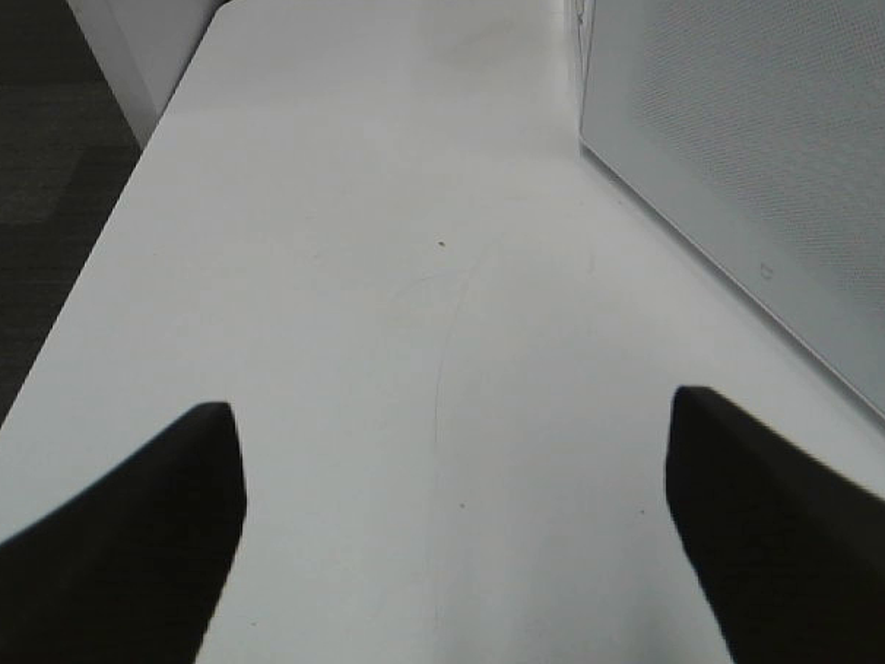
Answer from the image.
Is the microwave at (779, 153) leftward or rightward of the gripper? right
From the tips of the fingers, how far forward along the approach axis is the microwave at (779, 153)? 10.5 in
